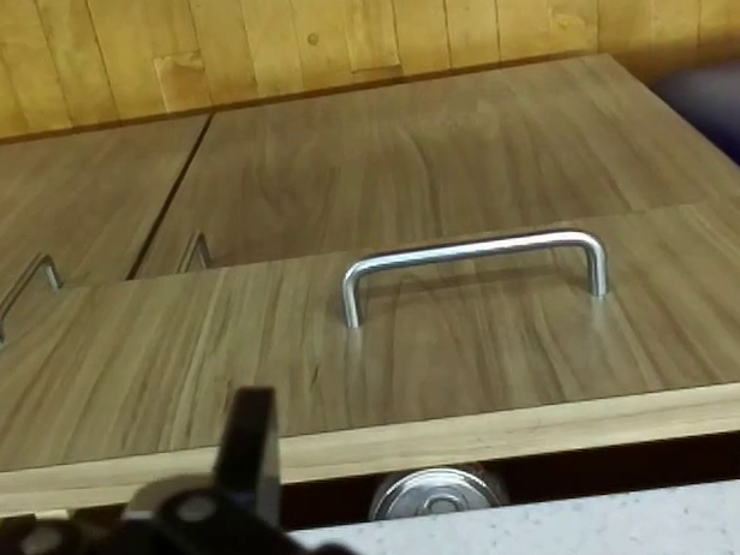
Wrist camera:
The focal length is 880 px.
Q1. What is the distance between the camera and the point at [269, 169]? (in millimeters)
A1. 764 millimeters, roughly.

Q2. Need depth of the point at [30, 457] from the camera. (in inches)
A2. Estimated at 13.1 inches.

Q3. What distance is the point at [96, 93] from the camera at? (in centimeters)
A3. It's 104.1 centimeters away.

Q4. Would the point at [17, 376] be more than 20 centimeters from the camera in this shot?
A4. Yes

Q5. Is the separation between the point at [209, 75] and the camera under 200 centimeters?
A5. Yes

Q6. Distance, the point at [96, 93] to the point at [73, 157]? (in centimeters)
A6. I'd say 18.4 centimeters.

